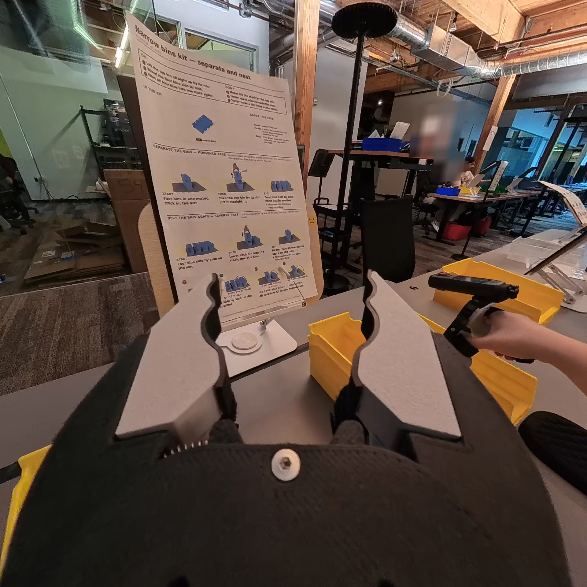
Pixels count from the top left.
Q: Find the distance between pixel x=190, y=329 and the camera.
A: 91 millimeters
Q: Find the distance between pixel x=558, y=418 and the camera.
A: 457 millimeters
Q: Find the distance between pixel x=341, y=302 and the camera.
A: 821 millimeters
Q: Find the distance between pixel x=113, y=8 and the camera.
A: 3676 millimeters
